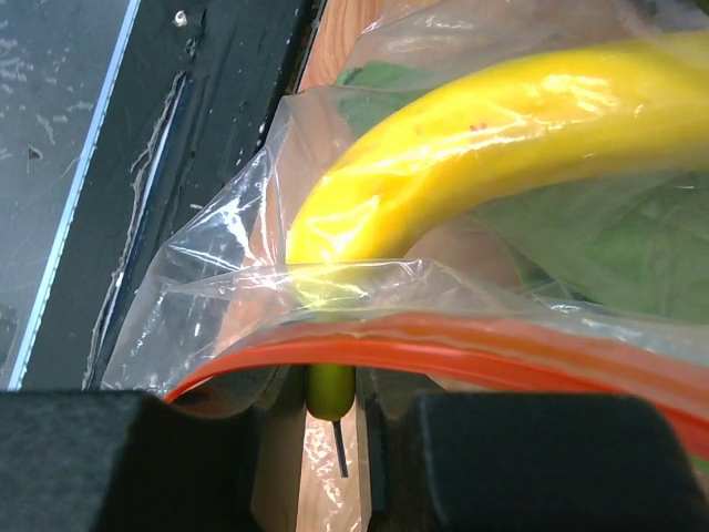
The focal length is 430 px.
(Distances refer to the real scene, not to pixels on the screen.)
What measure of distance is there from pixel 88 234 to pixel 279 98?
15.1 cm

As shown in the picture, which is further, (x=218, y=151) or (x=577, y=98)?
(x=218, y=151)

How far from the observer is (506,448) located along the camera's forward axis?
3.1 cm

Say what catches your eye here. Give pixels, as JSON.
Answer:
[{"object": "orange-red zip strip", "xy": [499, 345]}]

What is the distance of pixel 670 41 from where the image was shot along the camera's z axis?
0.103 meters

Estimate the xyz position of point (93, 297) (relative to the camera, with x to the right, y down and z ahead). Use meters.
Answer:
(-0.161, 0.022, 0.267)

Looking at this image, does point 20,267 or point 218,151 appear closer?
point 218,151

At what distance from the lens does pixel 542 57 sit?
0.110 metres

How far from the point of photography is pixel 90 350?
10.40 inches

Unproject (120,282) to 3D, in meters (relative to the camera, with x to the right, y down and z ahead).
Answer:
(-0.142, 0.012, 0.263)

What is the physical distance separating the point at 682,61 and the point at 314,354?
0.108 m

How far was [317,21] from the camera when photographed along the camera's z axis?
0.241 m

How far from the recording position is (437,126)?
10.8 cm

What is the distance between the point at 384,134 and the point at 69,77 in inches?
11.35

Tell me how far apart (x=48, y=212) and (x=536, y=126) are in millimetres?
309

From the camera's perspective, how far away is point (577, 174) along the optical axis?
11.3 cm

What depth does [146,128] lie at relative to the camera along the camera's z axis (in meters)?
0.267

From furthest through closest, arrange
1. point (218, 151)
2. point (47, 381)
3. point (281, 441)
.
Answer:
point (47, 381) → point (218, 151) → point (281, 441)
